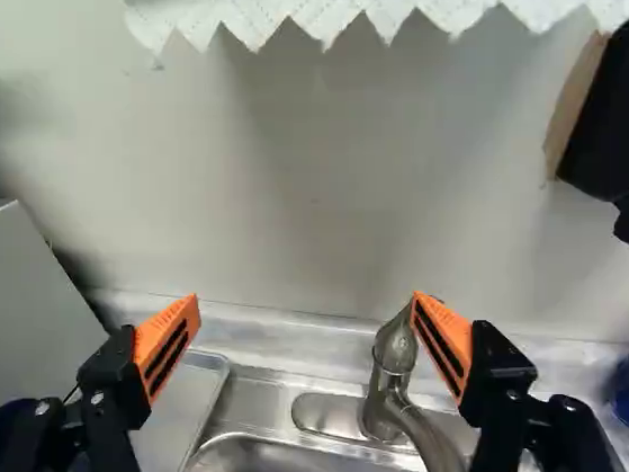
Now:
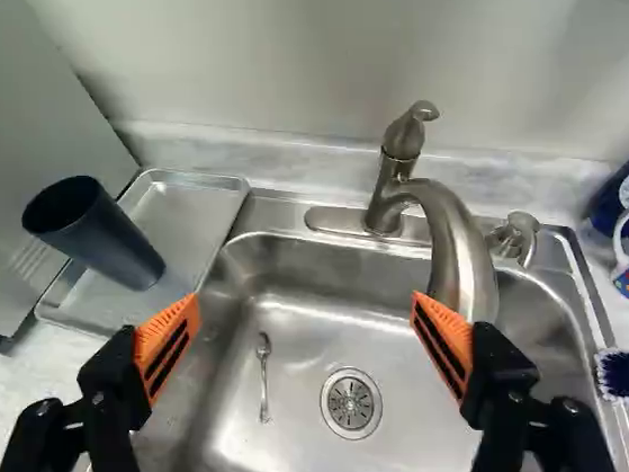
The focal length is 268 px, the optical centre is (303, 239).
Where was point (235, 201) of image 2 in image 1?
[214, 384]
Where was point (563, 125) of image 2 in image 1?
[557, 312]
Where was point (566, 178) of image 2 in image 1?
[575, 364]
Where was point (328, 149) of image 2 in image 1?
[317, 328]
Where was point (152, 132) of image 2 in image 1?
[132, 304]
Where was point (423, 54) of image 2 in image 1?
[405, 255]
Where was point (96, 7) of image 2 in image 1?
[95, 205]
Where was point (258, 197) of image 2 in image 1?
[240, 379]
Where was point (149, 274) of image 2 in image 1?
out of view
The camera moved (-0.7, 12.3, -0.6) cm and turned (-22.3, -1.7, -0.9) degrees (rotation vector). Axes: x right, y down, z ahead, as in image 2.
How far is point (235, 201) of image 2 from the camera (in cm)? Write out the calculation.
Match in image 1: (214, 384)
Lens distortion: small
Without the rotation = (214, 384) rotated by (22.3, 1.7, 0.9) degrees = (231, 266)
Disparity in y = 266 − 201 = 65 px
Pixels from centre = 266 − 239 = 27 px
Depth = (focal length × move down − pixels from centre × move ahead) / disparity = (268 × 12.3 − 27 × (-0.6)) / 65 = (3296.4 − (-16.2)) / 65 = 3312.6 / 65 = 51.0 cm
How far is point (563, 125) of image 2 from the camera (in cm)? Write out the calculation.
Match in image 1: (557, 312)
Lens distortion: too large to triangulate
Depth by eye ≈ 36.5 cm
